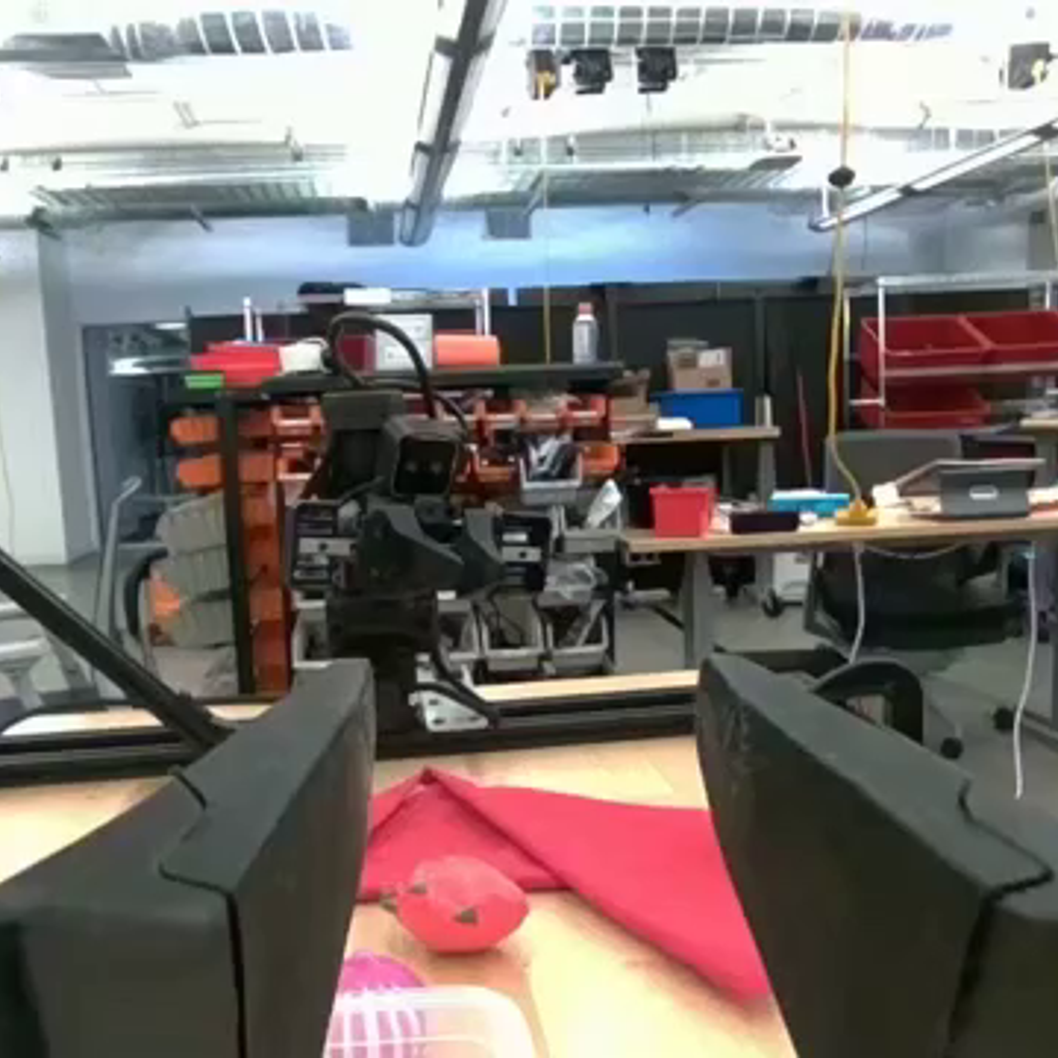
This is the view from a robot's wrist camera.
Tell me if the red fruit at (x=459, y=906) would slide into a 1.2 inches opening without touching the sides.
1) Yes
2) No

2)

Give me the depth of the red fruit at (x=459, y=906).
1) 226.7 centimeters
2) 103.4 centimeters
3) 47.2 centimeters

3)

